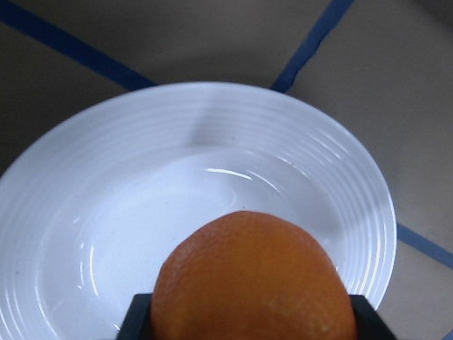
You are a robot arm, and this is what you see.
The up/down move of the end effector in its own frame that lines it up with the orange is 2.1 cm up.
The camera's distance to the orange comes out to 12.3 cm.
